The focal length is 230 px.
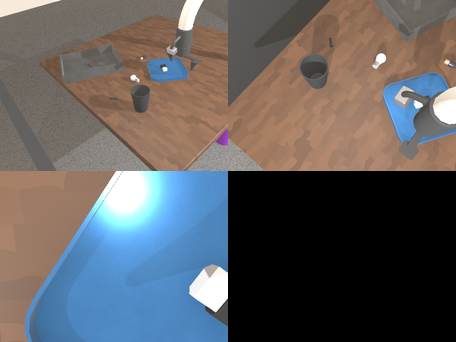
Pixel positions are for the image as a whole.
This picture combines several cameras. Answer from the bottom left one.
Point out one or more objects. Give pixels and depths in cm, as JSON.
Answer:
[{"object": "tray", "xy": [164, 241], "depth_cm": 14.4}]

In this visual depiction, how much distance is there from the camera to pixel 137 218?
14.1 cm

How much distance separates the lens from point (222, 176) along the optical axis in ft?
0.464

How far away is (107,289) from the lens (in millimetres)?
146

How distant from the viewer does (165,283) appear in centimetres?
14.8

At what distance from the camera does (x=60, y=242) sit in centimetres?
14.3

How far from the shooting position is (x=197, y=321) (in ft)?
0.502

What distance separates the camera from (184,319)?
0.152m
